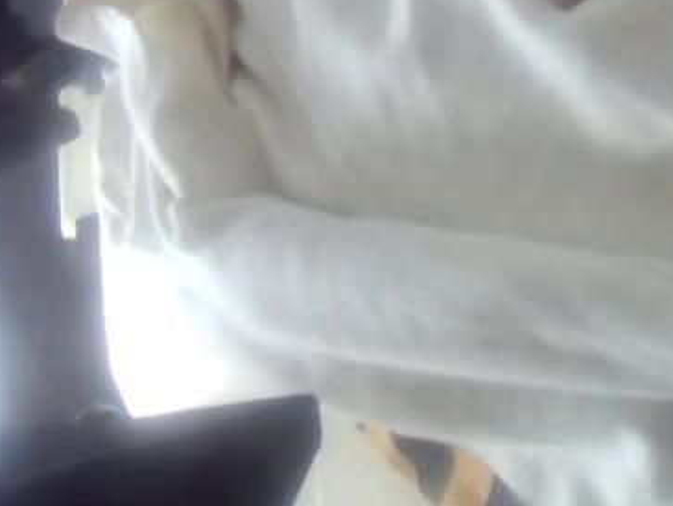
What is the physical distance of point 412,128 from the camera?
11.2 cm

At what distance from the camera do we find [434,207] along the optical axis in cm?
11.3

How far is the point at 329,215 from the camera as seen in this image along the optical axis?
0.434 feet

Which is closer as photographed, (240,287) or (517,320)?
(517,320)

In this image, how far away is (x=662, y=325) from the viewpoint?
0.260ft

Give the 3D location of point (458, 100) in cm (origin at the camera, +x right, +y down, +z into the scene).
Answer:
(2.0, -2.6, 10.3)

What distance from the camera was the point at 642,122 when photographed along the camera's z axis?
0.080m

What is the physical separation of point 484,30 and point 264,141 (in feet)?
0.224

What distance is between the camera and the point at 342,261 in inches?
4.70

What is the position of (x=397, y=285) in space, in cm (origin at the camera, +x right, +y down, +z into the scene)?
(1.1, 0.6, 11.0)

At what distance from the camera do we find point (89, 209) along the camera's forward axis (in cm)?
62.4

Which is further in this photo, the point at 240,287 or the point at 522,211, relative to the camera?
the point at 240,287

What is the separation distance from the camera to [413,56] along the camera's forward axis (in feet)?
0.349

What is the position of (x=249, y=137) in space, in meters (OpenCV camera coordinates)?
(-0.022, -0.028, 0.153)

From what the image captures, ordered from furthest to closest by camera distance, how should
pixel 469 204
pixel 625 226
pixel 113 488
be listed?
1. pixel 469 204
2. pixel 625 226
3. pixel 113 488

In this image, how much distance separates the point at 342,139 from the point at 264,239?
0.027 m

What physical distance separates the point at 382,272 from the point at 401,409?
0.033 meters

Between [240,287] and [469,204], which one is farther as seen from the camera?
[240,287]

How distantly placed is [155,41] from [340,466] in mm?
160

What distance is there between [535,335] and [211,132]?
0.096 metres

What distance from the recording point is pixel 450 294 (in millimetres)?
103

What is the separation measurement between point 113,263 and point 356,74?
49.1 centimetres

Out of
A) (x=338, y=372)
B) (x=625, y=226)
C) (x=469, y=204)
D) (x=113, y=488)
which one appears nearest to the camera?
(x=113, y=488)
